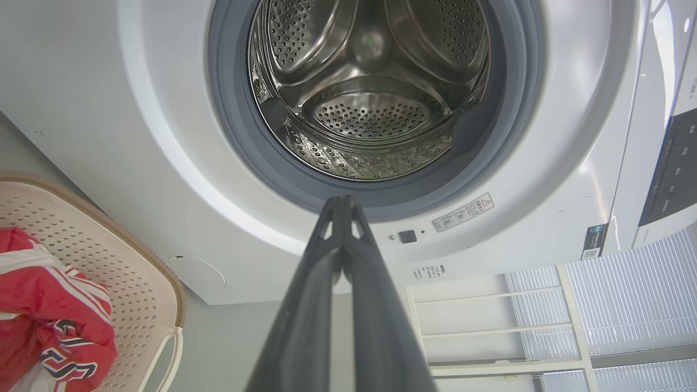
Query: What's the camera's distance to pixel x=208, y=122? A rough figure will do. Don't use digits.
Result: Thirty-two centimetres.
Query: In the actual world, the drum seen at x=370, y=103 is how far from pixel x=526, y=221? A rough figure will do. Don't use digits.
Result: Forty-six centimetres.
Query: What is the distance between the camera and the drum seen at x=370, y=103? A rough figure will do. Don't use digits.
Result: Sixty-seven centimetres.
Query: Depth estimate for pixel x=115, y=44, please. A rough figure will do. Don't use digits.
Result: Twenty-six centimetres.
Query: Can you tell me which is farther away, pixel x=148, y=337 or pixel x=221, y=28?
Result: Pixel x=148, y=337.
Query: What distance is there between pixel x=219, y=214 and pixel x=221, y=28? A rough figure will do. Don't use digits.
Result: Twenty-four centimetres.
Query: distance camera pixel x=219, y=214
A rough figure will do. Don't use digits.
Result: Thirty-eight centimetres.
